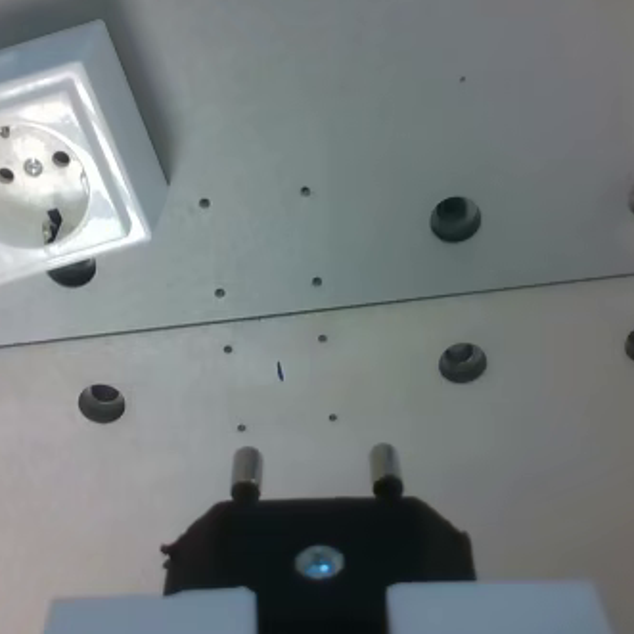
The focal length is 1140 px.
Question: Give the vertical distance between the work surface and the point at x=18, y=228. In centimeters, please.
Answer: 4.4

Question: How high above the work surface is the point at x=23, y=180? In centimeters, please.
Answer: 3.4

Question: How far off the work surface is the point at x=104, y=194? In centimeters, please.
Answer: 5.1

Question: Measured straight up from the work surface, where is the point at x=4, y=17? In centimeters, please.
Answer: 0.0

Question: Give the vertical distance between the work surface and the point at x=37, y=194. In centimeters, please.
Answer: 3.4

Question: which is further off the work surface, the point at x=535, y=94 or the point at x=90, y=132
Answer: point at x=90, y=132

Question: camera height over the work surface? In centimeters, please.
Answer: 38.2

